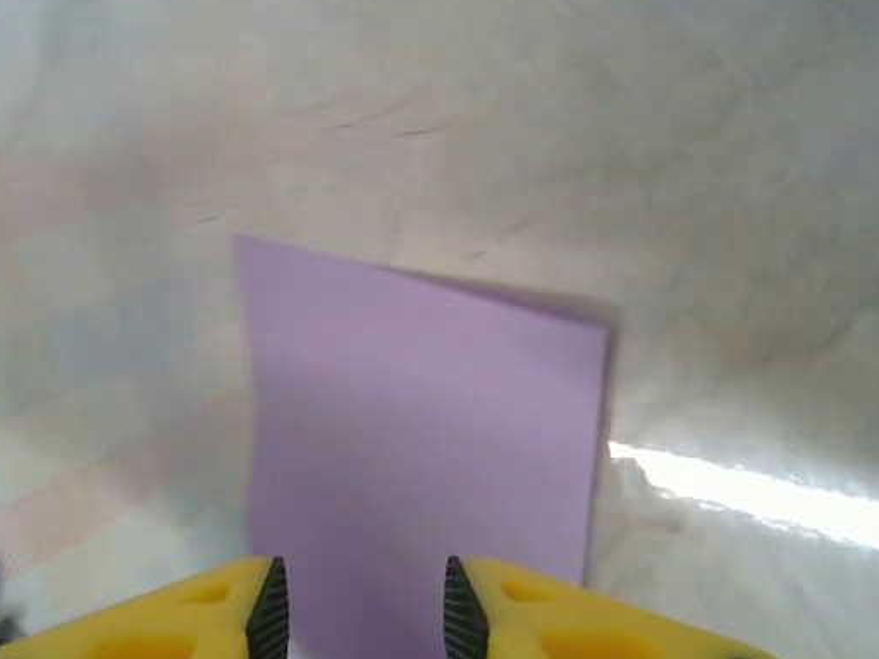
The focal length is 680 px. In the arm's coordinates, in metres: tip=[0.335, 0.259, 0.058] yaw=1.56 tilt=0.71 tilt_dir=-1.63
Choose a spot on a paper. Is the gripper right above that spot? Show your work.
Paper: pixel (429, 412)
Where the gripper would land: (540, 433)
Offset right in the picture ~ -0.026 m
Offset up in the picture ~ -0.005 m (measured in the arm's xy plane; from this camera angle, the point appears above the landing spot)
Picture right, in the arm's axes = (cos(yaw), sin(yaw)) = (cos(1.56), sin(1.56)) = (0.011, 1.000)
Picture up, in the arm's axes = (-sin(yaw), cos(yaw)) = (-1.000, 0.011)
Move = offset right * picture right + offset up * picture up = -0.026 * (0.011, 1.000) + (-0.005) * (-1.000, 0.011) = (0.005, -0.026) m
New position = tip + move = (0.335, 0.259) + (0.005, -0.026) = (0.340, 0.233) m
Distance to move = sqrt(0.005**2 + (-0.026)**2) = 0.026 m
Lined up (within 0.02 m)? 0.026 >= 0.02, so no
